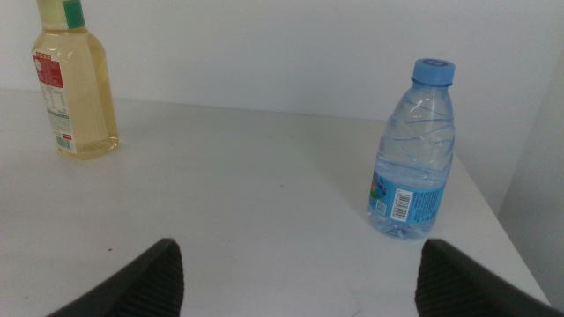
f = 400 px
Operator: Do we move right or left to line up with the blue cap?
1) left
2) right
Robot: 2
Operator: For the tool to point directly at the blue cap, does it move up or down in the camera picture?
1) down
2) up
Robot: 2
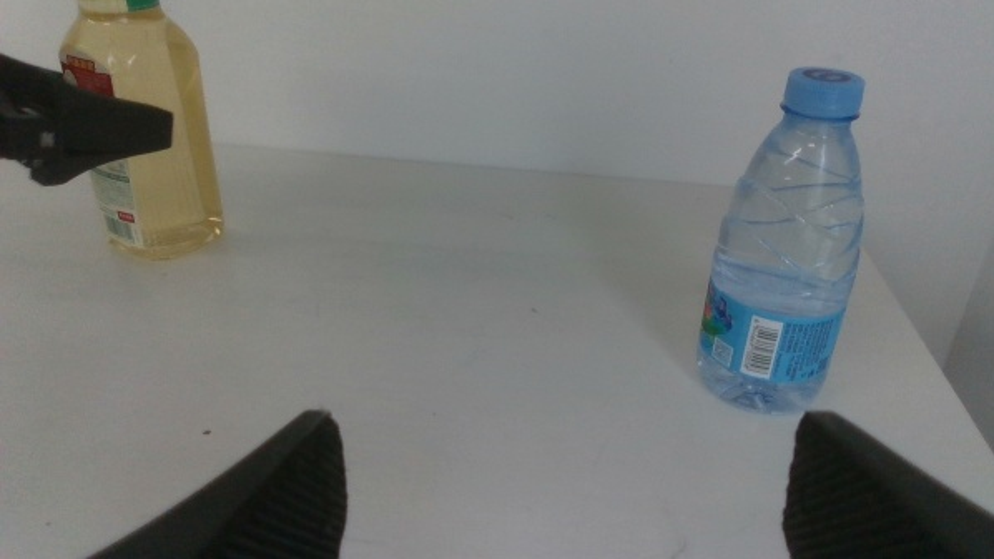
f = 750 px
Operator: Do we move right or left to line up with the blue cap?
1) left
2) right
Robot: 2
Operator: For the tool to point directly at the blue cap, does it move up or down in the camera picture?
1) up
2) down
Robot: 1
